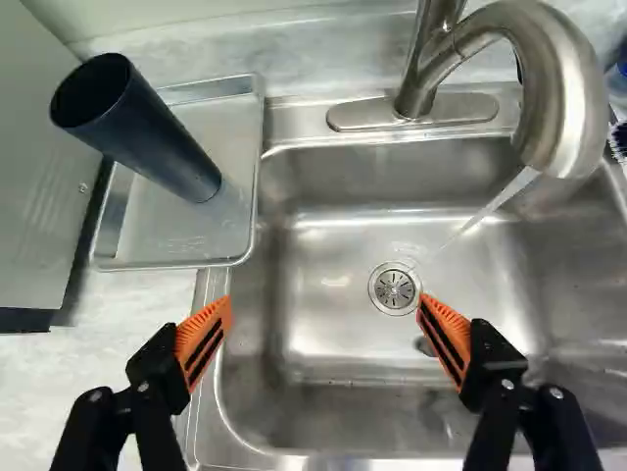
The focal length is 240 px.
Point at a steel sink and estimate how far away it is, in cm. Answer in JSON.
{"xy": [324, 369], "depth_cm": 44.9}
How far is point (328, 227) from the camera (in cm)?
53.4
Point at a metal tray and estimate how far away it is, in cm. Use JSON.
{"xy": [185, 252], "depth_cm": 33.0}
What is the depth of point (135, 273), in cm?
33.5
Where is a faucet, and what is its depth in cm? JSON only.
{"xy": [561, 89], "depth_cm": 12.7}
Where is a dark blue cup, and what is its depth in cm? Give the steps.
Position in the image: (147, 133)
Edges: (123, 164), (162, 100)
Size in pixels = √((162 - 123)² + (164 - 100)²) = 75 px
Actual size ≈ 7.8 cm
Distance from the camera = focal length × actual size / size in pixels = 240 × 7.8 / 75 = 25.0 cm
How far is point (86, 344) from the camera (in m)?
0.312
